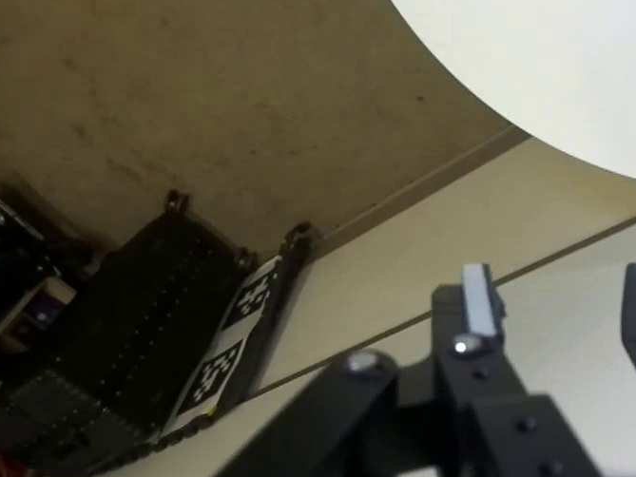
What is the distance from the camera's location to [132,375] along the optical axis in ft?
5.821

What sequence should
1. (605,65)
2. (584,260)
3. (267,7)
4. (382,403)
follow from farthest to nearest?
1. (267,7)
2. (584,260)
3. (605,65)
4. (382,403)

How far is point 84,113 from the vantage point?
1895 mm

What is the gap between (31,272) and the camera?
7.179 feet

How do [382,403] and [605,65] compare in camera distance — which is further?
[605,65]

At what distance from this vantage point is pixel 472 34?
733 mm

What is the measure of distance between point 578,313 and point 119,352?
1.194 m

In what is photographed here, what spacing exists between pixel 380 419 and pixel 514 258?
1.139 meters

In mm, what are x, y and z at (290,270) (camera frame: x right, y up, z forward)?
(-70, -85, 1907)

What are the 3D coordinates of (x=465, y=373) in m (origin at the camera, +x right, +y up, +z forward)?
(0.025, -0.023, 0.116)

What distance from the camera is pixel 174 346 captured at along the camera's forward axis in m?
1.862

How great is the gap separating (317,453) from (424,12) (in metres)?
0.701

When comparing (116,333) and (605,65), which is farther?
(116,333)

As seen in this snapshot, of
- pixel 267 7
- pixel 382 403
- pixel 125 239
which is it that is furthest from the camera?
pixel 125 239

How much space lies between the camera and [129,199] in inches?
80.43

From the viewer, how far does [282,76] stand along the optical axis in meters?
1.657

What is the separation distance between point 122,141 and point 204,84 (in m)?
0.322

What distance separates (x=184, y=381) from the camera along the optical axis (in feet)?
6.059

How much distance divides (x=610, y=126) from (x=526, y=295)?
15.44 inches

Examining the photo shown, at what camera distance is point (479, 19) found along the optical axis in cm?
72.1

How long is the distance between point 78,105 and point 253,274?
0.625 m

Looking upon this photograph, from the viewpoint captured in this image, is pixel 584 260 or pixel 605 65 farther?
pixel 584 260

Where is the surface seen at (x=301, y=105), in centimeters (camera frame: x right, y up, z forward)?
(-3.6, 31.8, 169.5)
